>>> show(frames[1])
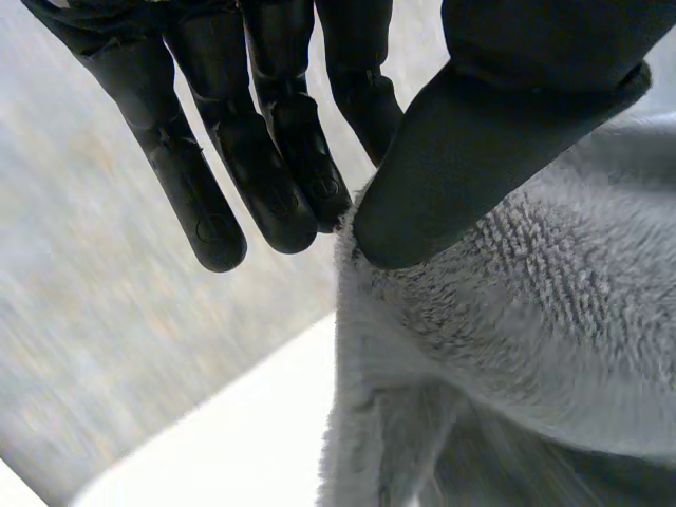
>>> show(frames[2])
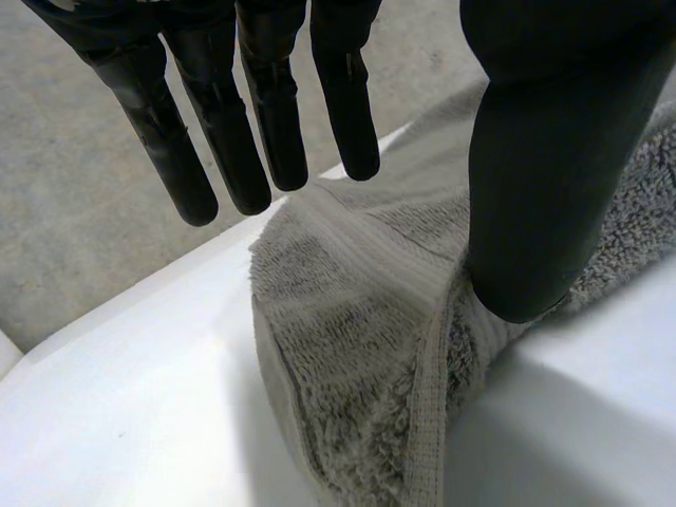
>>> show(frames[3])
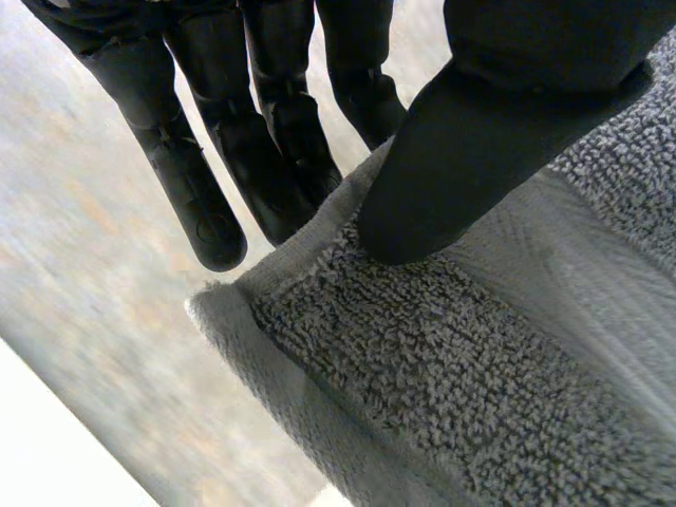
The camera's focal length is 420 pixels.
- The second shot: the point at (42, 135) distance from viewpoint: 0.539 meters.
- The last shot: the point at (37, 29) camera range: 0.657 meters.
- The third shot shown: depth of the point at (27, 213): 0.639 meters.
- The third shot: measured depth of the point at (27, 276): 0.632 meters.
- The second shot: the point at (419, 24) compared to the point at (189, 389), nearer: The point at (189, 389).
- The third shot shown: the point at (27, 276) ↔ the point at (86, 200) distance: 0.144 meters.
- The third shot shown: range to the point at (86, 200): 0.654 meters.
